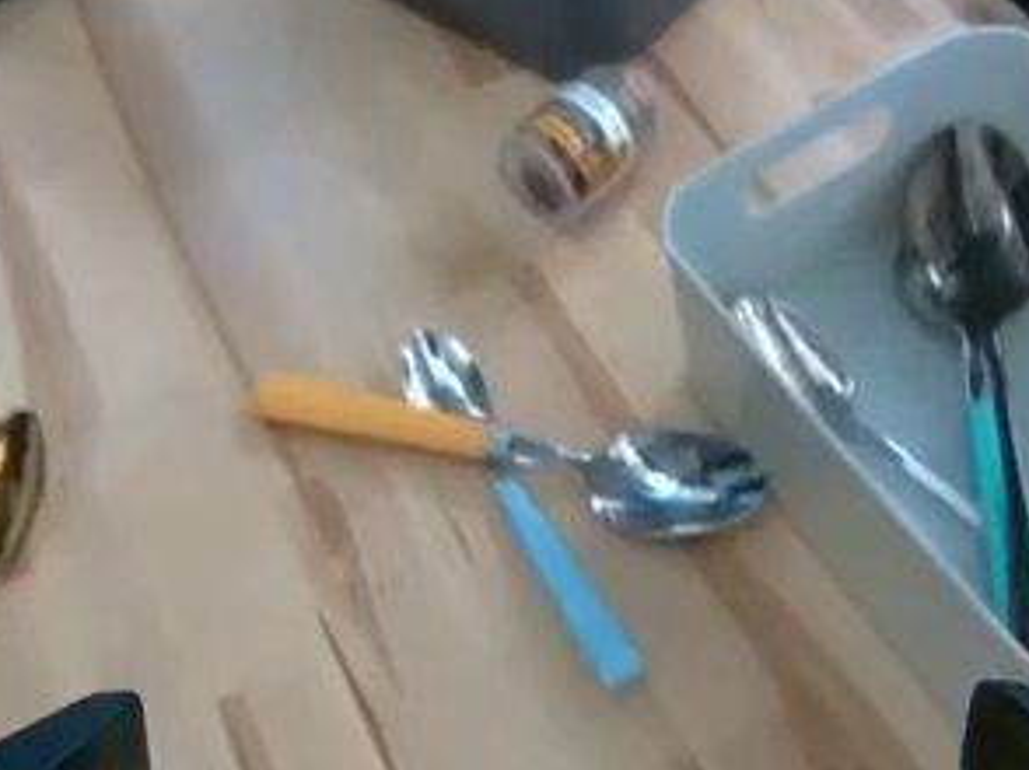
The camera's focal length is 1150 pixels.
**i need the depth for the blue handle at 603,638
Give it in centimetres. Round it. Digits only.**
36

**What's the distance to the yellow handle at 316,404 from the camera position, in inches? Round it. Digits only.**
16

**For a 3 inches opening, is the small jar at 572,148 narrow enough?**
yes

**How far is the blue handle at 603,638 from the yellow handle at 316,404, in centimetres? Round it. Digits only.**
14

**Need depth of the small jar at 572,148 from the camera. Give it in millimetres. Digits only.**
419

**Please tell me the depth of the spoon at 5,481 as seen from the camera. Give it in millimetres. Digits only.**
410

